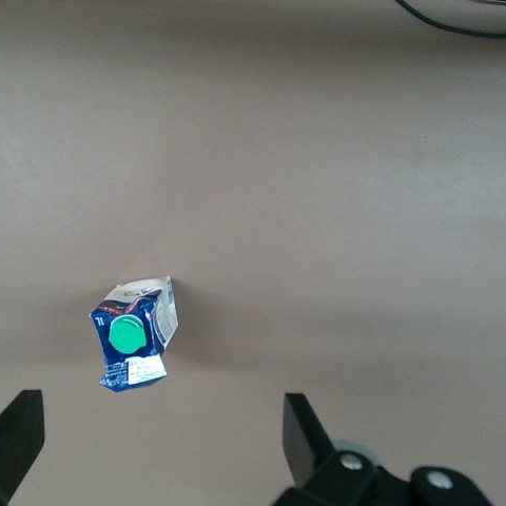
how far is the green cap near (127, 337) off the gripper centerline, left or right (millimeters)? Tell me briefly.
46 mm left, more or less.

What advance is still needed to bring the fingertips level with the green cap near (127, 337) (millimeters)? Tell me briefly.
I'd say 187 mm.

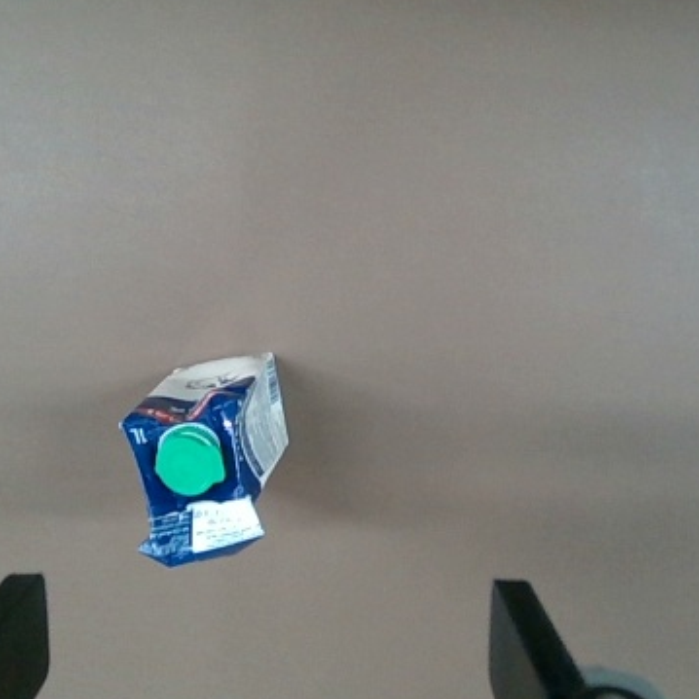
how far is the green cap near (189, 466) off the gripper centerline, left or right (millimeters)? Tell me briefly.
51 mm left, more or less.

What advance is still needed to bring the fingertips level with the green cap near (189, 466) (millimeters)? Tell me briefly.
I'd say 184 mm.

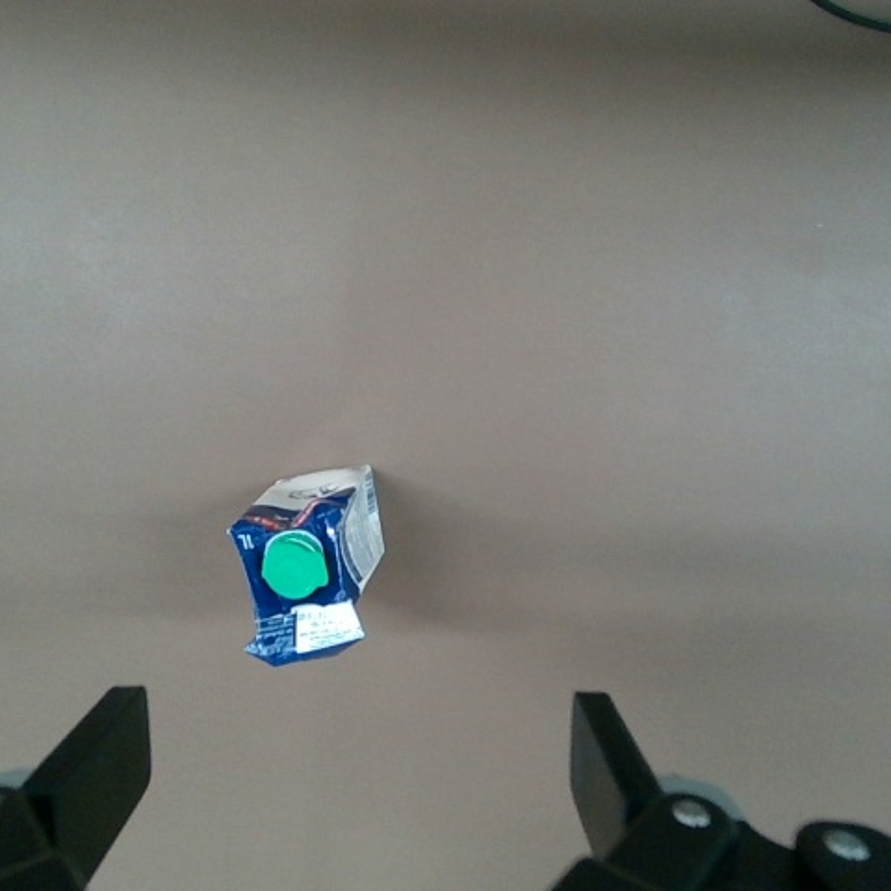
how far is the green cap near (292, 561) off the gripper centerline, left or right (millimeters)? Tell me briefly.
47 mm left, more or less.

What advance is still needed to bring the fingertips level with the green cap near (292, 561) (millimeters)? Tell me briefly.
I'd say 187 mm.

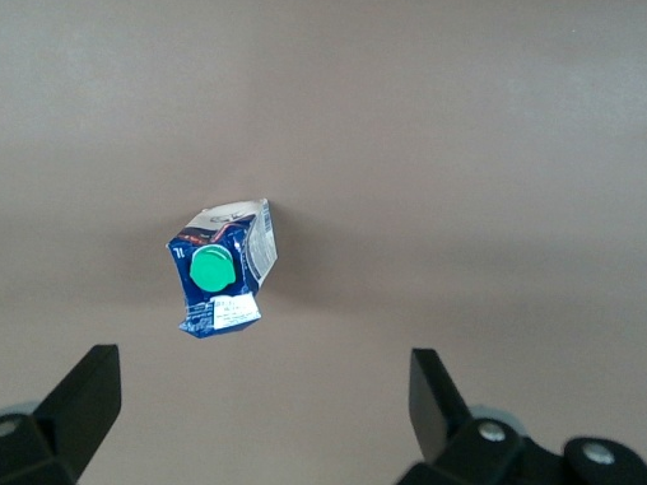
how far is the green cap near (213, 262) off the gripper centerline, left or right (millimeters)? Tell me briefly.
51 mm left, more or less.

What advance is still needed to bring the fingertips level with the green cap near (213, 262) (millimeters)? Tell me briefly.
I'd say 185 mm.

